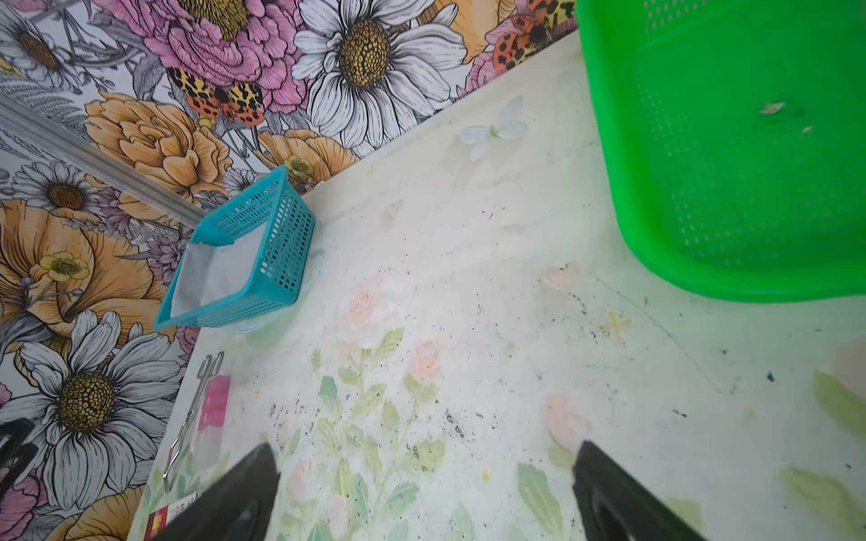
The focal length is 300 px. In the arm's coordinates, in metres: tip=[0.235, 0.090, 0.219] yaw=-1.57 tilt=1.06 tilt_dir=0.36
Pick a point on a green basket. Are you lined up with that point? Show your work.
Green basket: at (726, 163)
Where the gripper would land if lowered vertically: (557, 458)
Gap right in the image ≈ 0.186 m
Gap up in the image ≈ 0.213 m
Image right, in the arm's axes = (cos(yaw), sin(yaw)) = (cos(-1.57), sin(-1.57)) = (0.001, -1.000)
Image up, in the arm's axes = (-sin(yaw), cos(yaw)) = (1.000, 0.001)
Move = gap right × image right + gap up × image up = 0.186 × (0.001, -1.000) + 0.213 × (1.000, 0.001) = (0.213, -0.186) m
Target = tip + move = (0.235, 0.090) + (0.213, -0.186) = (0.448, -0.096) m
Length of the move = √(0.213² + (-0.186)²) = 0.283 m
Lined up (within 0.02 m)? 0.283 ≥ 0.02, so no
